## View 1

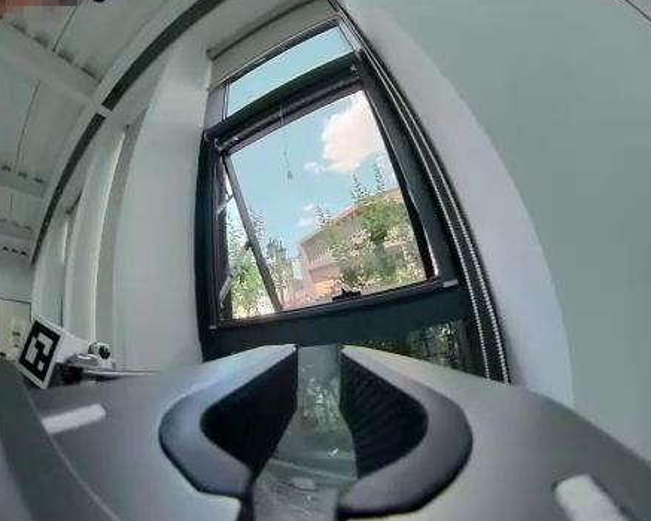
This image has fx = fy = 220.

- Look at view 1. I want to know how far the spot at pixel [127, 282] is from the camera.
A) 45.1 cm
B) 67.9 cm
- A
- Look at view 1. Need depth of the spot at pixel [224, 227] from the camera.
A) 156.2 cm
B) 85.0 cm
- B
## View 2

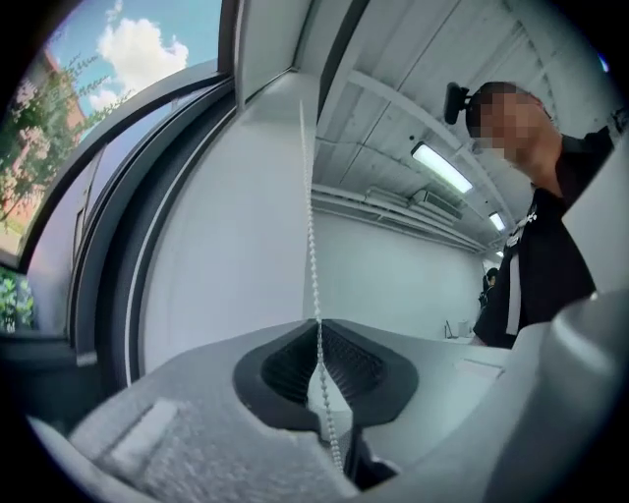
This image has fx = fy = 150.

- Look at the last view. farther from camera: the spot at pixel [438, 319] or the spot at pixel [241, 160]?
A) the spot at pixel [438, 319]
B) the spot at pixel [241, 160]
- A
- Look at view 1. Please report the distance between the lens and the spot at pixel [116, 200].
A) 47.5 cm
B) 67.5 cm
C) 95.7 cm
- C
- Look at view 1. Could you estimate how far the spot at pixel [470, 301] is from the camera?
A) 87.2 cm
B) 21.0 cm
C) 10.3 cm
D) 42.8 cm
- D
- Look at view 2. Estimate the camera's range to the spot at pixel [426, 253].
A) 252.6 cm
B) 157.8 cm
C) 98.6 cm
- A
